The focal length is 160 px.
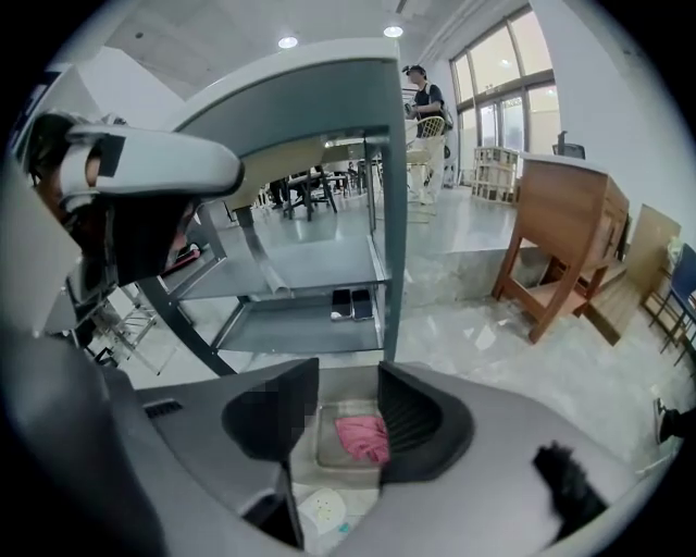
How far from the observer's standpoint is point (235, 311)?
25.70 inches

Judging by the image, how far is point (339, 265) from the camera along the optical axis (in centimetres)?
39.4

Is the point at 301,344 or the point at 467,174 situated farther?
the point at 467,174

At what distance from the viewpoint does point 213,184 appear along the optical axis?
0.059 metres

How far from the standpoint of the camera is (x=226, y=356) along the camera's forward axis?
0.642 meters

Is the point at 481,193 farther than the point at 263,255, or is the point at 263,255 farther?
the point at 481,193

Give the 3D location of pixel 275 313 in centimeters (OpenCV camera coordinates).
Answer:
(-31.8, 13.7, 64.7)

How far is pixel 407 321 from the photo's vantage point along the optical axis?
0.747 metres

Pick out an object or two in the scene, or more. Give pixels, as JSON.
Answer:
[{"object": "red towel", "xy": [361, 436]}]

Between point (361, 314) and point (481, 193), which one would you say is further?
point (481, 193)

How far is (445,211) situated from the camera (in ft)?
4.511

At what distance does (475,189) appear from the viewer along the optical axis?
87.00 inches

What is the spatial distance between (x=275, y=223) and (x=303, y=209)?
695 mm

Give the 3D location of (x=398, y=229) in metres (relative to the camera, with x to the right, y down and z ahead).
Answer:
(0.057, -0.064, 0.190)

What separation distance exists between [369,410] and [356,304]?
0.378 metres

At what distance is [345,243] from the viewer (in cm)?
52.4

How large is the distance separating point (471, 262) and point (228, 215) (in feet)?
11.955

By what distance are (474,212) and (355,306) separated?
1.626 metres
